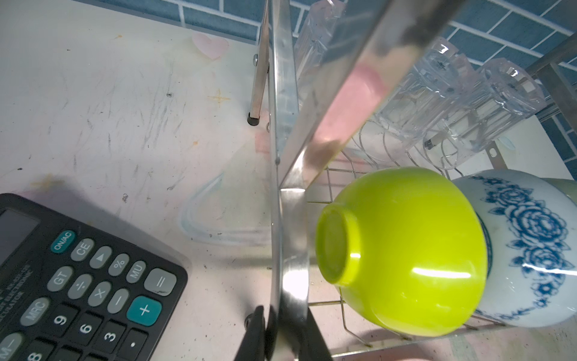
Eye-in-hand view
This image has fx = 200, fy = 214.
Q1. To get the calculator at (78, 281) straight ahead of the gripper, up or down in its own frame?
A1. Down.

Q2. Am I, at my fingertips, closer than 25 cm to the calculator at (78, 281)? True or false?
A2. True.

